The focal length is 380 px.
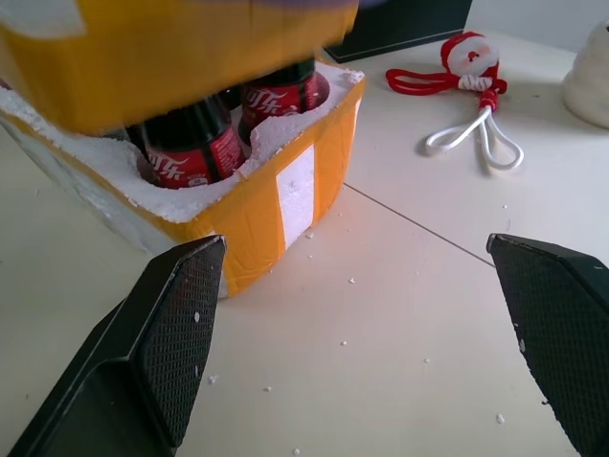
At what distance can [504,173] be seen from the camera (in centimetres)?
33.7

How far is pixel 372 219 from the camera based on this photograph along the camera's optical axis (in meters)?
0.306

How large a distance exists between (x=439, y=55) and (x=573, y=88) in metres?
0.174

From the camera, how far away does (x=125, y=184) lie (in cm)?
19.5

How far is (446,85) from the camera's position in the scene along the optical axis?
0.424 metres

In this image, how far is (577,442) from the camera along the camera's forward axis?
6.7cm

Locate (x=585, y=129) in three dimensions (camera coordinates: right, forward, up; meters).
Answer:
(0.283, 0.378, 0.099)

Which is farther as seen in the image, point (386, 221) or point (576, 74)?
point (576, 74)

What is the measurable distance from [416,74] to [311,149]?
0.896 ft

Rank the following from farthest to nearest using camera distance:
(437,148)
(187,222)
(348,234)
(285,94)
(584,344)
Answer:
(437,148) → (348,234) → (285,94) → (187,222) → (584,344)

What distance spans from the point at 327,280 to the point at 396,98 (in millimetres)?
251

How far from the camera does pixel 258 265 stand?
25.6 cm

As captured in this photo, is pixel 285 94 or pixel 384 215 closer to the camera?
pixel 285 94

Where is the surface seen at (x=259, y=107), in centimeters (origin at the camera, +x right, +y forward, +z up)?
(-2.7, 23.1, 7.4)

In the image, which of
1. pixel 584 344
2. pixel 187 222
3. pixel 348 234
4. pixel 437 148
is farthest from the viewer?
pixel 437 148

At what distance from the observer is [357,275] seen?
0.891 feet

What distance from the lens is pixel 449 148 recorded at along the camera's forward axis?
356mm

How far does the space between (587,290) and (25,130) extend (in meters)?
0.287

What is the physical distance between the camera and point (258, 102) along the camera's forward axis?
23.0 cm

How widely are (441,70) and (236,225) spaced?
1.254ft

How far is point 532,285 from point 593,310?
17mm

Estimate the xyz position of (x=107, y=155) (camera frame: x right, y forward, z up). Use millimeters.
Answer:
(-111, 211, 41)

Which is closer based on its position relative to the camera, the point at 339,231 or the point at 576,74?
the point at 339,231
